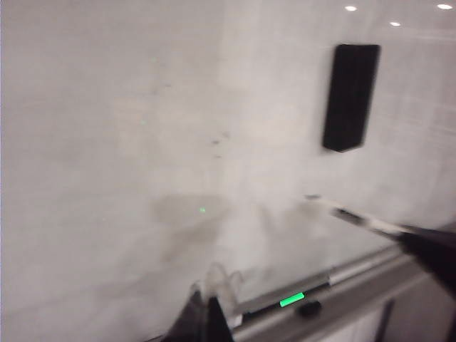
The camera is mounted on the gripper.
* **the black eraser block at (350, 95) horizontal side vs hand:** right
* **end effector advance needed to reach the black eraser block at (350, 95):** 222mm
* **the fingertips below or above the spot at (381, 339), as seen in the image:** above
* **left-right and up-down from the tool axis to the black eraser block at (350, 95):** right by 145mm, up by 85mm
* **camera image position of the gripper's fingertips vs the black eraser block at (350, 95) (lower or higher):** lower
